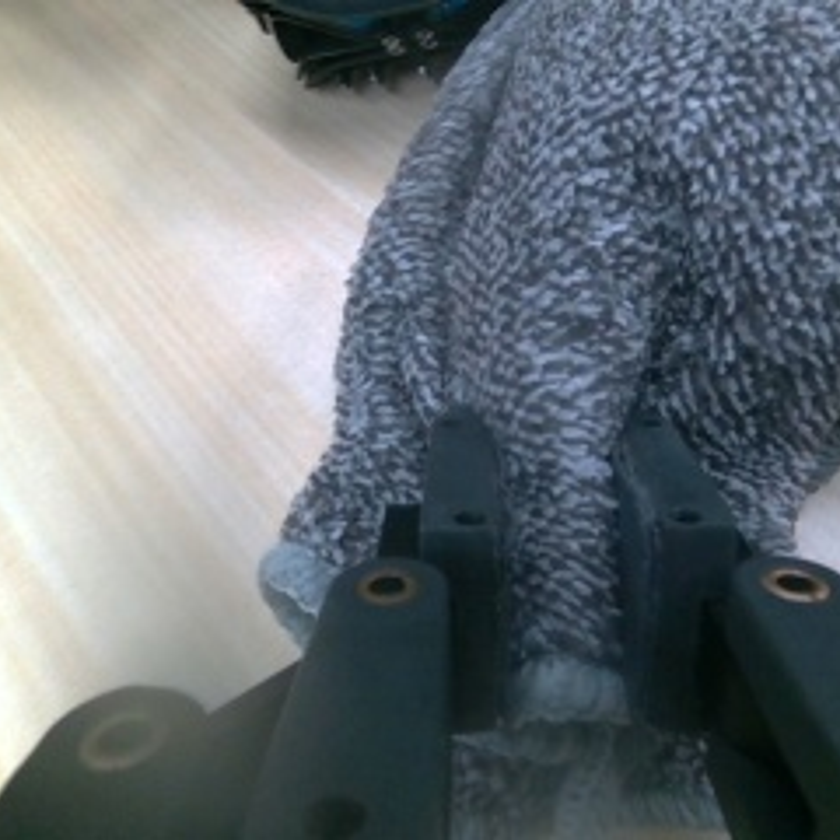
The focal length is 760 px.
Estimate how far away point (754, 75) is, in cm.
8.7
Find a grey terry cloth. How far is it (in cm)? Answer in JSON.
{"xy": [698, 222], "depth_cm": 8.7}
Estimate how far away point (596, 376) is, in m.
0.087
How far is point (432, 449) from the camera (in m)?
0.085
